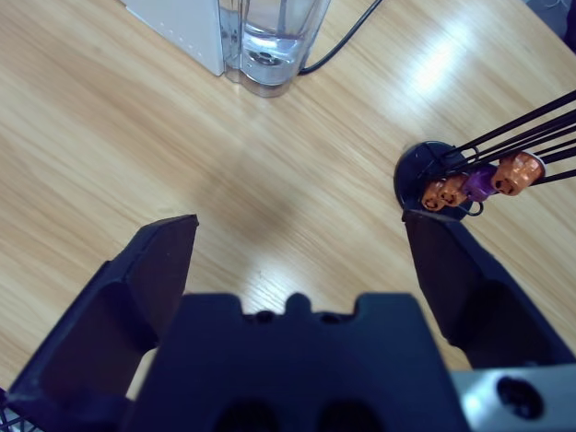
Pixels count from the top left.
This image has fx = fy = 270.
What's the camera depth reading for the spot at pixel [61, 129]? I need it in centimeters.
28.4 centimetres
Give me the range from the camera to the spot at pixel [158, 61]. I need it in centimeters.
30.9 centimetres
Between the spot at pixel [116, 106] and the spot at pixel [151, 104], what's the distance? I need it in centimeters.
3.4 centimetres
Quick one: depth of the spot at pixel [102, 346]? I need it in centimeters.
6.4 centimetres
